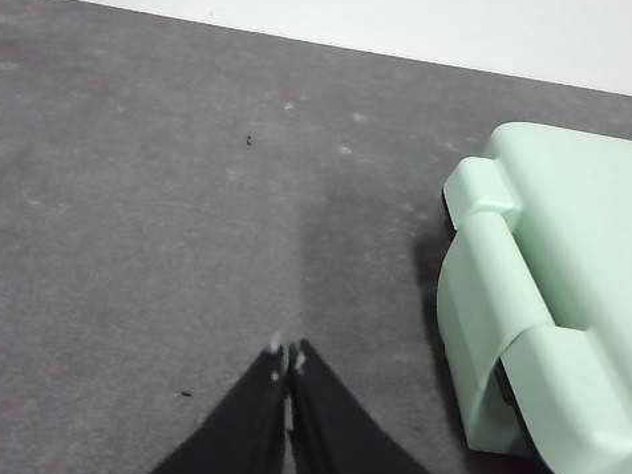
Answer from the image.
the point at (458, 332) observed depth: 0.268 m.
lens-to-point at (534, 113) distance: 0.614 m.
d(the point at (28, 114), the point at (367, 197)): 0.248 m.
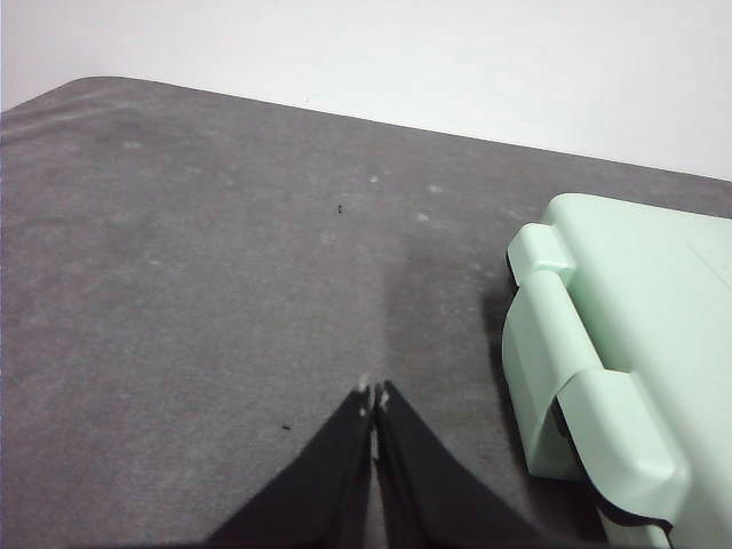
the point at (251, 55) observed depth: 0.653 m.
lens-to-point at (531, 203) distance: 0.541 m.
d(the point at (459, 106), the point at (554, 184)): 0.174 m.
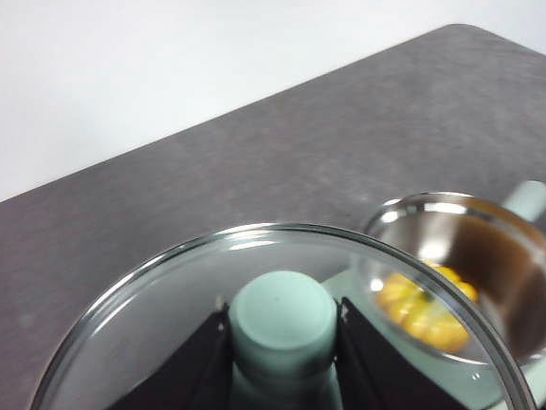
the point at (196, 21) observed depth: 0.592 m.
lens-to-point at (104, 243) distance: 0.522 m.
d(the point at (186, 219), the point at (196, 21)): 0.270 m.
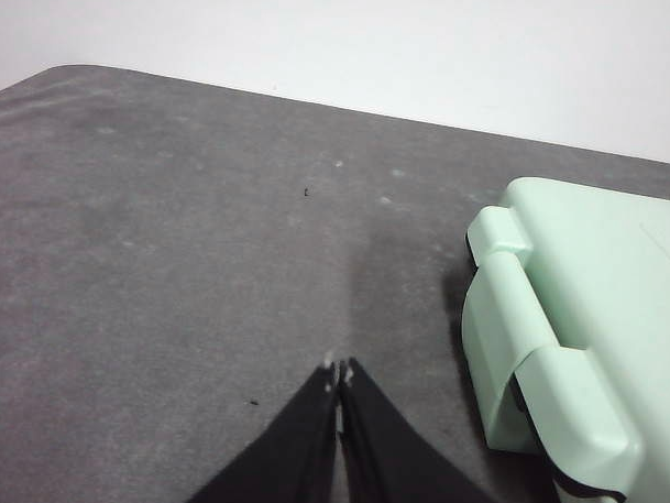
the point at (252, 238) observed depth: 0.381 m.
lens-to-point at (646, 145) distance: 0.709 m.
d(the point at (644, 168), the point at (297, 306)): 0.578 m.
